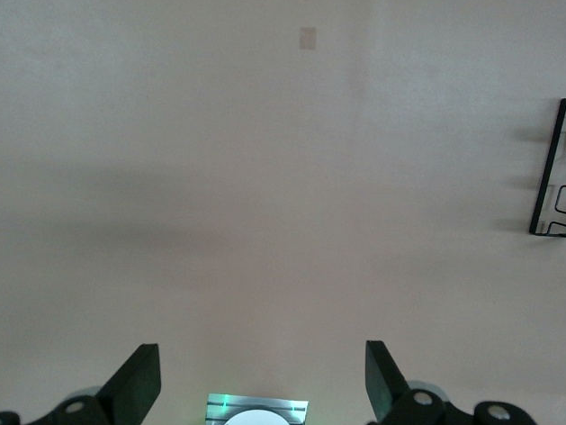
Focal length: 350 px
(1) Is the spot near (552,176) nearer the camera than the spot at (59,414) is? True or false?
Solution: False
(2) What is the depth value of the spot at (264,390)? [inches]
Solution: Approx. 26.3 inches
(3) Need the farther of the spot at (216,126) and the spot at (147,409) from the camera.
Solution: The spot at (216,126)
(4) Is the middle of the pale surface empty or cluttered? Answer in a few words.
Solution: Empty
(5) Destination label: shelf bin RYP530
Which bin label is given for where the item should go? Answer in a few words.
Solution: Shelf bin RYP530
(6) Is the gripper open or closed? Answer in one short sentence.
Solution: The gripper is open.
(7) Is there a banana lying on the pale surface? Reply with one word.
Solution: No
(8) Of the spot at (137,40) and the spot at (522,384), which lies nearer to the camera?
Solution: The spot at (137,40)
